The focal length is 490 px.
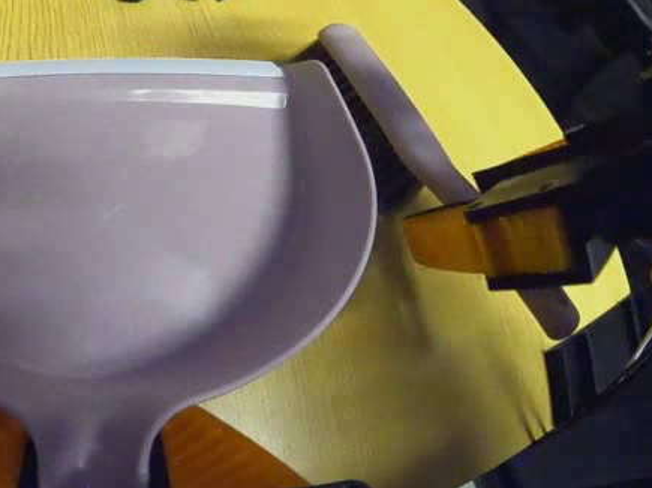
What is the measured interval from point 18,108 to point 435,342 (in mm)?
265

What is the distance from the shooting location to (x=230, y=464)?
0.10 metres

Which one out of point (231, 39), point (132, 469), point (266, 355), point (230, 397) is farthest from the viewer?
point (231, 39)

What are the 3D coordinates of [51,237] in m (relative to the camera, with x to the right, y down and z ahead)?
(-0.089, -0.002, 0.138)

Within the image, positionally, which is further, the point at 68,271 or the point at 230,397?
the point at 230,397

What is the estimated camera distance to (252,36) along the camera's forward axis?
34.0 centimetres

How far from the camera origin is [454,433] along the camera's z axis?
27.7 cm

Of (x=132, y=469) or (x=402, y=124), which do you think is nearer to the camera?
(x=132, y=469)

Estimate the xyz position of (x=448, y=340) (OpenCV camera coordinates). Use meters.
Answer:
(0.084, 0.066, 0.298)

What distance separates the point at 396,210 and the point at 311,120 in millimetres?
147

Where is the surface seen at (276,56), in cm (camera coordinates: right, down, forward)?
(-2.7, -15.9, 34.1)

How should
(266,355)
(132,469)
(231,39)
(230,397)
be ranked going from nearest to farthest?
(132,469), (266,355), (230,397), (231,39)

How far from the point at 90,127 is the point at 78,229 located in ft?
0.14

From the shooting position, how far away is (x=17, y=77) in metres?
0.14

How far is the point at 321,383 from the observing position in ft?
0.80

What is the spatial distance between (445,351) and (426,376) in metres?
0.02

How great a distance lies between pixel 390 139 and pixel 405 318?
11.4 centimetres

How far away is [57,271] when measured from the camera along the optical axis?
13.6 centimetres

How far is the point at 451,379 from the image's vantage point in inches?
11.36

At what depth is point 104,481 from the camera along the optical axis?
0.297ft

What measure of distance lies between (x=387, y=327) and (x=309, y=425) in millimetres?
78

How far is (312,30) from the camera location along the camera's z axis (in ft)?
1.24

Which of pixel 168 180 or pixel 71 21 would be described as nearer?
pixel 168 180
